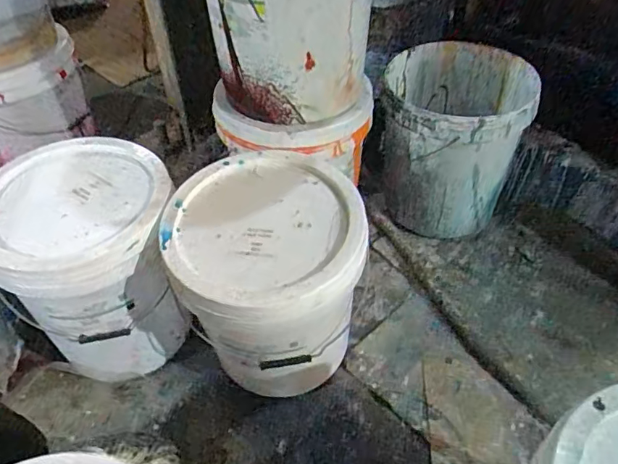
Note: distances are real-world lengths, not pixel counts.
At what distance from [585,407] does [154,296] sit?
0.640 metres

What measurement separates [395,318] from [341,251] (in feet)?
1.345

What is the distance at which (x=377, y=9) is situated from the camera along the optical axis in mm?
1272

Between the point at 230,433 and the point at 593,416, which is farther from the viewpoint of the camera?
the point at 230,433

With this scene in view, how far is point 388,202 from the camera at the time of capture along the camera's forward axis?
122.6 cm

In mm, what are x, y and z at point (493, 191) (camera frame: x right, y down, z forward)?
(392, -86, 1075)

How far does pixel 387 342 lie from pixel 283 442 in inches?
10.91

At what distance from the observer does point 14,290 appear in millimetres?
754

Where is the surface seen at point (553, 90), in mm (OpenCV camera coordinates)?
(785, -456, 1618)

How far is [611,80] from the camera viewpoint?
1516mm

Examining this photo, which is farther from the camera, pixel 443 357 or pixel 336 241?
pixel 443 357

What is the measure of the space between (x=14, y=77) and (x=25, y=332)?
0.562m

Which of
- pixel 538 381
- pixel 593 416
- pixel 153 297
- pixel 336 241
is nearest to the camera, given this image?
pixel 593 416

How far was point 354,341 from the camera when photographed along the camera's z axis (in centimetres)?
103.0

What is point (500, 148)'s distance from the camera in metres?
0.962

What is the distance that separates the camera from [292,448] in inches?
35.43

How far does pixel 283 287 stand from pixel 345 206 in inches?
6.83

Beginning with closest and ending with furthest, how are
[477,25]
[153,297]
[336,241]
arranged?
[336,241] → [153,297] → [477,25]

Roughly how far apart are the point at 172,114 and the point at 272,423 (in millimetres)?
794

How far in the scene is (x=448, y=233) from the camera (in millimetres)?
1186

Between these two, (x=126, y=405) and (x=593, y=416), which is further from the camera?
(x=126, y=405)

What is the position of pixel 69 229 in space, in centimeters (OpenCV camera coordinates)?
(-36.9, -0.4, 77.5)

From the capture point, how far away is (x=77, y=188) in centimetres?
83.8
